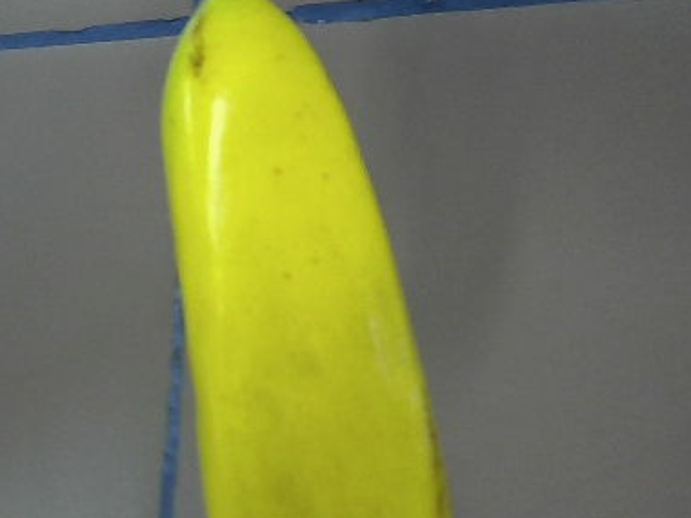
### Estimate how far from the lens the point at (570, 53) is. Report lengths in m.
Approx. 0.341 meters

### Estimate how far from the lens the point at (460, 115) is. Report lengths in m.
Approx. 0.363 meters

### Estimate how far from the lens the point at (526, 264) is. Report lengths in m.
Approx. 0.351 meters

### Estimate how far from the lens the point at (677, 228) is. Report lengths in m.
Approx. 0.323 meters

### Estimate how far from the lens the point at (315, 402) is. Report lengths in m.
Approx. 0.129 meters

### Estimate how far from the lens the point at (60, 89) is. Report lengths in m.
Approx. 0.486 meters

